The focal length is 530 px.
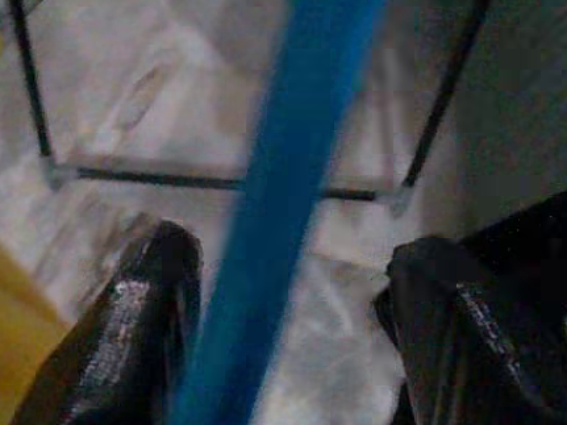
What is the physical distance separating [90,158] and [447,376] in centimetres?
82.1

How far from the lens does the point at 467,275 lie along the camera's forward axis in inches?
3.08

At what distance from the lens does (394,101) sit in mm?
938

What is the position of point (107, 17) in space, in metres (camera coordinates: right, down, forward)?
(-0.308, -0.339, 0.915)

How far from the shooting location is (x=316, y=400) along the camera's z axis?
0.719m

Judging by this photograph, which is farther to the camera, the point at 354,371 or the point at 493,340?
the point at 354,371

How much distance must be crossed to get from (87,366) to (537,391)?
0.051m

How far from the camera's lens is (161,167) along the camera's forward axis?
2.719 ft

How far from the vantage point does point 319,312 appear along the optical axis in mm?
772

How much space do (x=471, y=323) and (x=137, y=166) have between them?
2.630ft

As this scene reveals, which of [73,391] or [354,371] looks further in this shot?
[354,371]

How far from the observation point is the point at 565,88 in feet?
1.848

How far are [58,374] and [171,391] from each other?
0.014 m

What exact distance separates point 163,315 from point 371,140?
0.860 meters

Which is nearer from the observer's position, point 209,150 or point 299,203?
point 299,203

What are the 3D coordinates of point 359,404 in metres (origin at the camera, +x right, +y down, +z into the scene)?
(0.104, 0.264, 0.727)

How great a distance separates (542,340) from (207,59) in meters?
0.904

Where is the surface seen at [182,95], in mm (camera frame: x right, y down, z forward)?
(-169, -194, 880)

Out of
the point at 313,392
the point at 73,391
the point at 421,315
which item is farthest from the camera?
the point at 313,392

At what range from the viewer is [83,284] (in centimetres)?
74.5

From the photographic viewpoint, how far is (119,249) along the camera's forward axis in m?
0.775

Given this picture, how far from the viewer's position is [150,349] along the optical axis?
2.52 inches

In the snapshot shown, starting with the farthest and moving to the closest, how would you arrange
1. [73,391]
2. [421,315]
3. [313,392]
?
[313,392]
[421,315]
[73,391]
